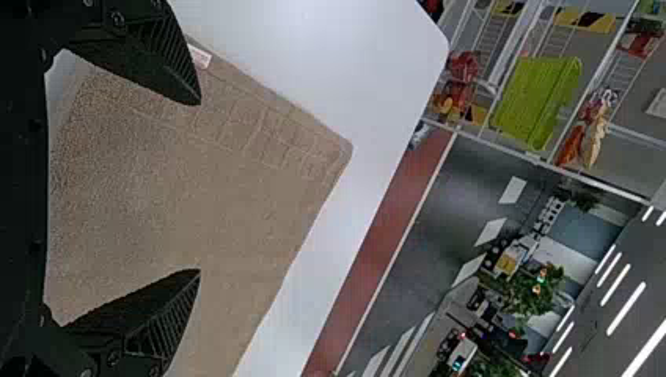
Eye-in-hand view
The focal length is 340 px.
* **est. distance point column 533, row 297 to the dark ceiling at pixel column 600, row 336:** 1.38 m
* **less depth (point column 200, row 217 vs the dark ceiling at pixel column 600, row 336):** point column 200, row 217
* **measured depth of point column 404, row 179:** 2.70 m
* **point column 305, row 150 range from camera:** 0.41 m
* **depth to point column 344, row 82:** 0.41 m
